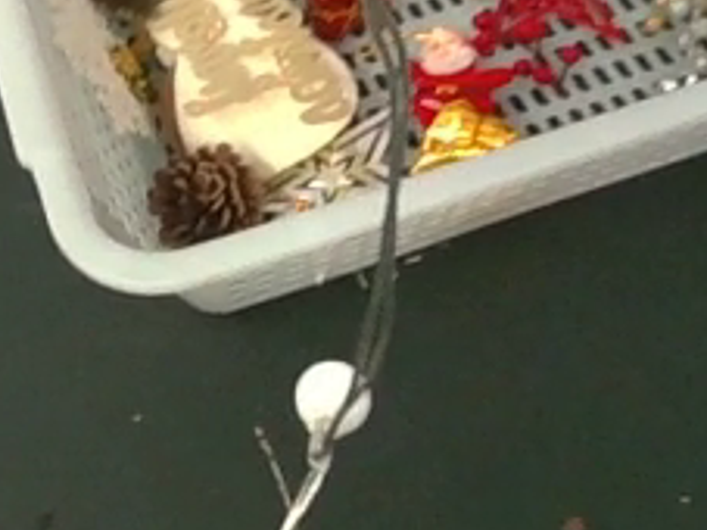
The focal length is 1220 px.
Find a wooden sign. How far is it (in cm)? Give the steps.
Location: (275, 73)
Edges: (171, 102), (299, 13)
Span in pixels = √((299 − 171)² + (102 − 13)²) = 156 px
Real span ≈ 6.9 cm
Distance from the camera = focal length × real span ÷ span in pixels = 1220 × 6.9 ÷ 156 = 54.0 cm
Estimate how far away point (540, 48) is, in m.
0.515
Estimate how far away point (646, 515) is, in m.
0.410
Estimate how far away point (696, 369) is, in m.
0.438
